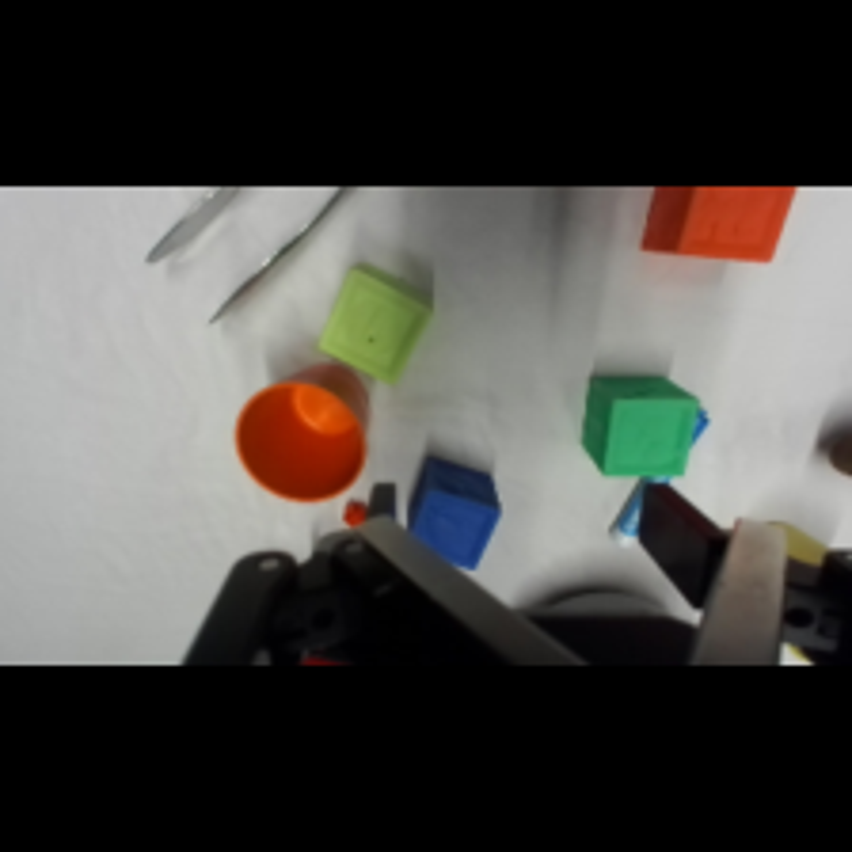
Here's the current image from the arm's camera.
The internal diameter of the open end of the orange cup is 7.1 cm.
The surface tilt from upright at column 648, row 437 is 90°.
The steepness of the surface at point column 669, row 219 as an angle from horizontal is 89°.
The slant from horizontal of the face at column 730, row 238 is 0°.
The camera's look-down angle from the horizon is 70°.
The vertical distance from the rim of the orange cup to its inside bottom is 7.4 cm.
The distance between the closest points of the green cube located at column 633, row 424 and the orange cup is 15.1 cm.
